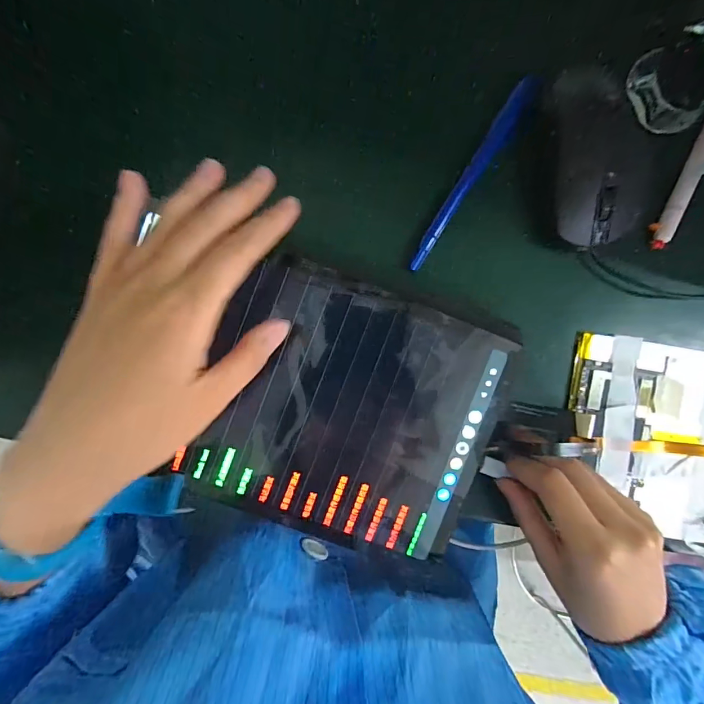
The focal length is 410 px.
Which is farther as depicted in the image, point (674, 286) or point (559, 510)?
point (674, 286)

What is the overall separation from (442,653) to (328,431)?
0.13 metres

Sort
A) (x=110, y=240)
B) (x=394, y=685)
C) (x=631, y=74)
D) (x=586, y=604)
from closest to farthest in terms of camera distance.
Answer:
(x=110, y=240), (x=394, y=685), (x=586, y=604), (x=631, y=74)

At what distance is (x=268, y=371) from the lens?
238 millimetres

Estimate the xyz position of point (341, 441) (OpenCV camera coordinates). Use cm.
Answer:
(-0.6, 5.3, 24.3)

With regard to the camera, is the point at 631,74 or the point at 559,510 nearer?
the point at 559,510

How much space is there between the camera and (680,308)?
28.2cm

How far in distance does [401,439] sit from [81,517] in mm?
161

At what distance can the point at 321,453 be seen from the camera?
242 mm

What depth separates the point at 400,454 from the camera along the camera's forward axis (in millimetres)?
245

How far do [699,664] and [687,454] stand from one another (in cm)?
12.4

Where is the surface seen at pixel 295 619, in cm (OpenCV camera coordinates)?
(-2.8, 13.2, 20.1)

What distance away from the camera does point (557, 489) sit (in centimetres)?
21.6

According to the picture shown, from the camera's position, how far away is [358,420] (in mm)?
244

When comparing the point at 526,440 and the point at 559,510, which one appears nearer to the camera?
the point at 559,510

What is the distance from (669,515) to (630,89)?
291 millimetres

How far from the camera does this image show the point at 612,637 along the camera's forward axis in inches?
8.44

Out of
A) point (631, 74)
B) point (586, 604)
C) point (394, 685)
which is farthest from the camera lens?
point (631, 74)

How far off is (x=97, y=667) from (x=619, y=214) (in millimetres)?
365

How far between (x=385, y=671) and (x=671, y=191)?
0.33 meters

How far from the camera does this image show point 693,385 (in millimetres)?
278

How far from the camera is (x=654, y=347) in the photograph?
0.28m

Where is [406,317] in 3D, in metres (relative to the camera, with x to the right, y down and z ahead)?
(0.032, -0.020, 0.239)
